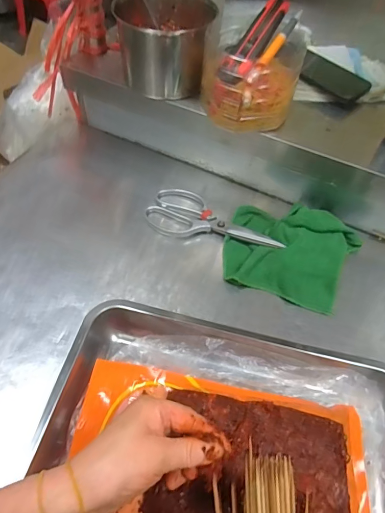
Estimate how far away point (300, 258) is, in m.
0.556
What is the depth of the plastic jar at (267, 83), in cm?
53.5
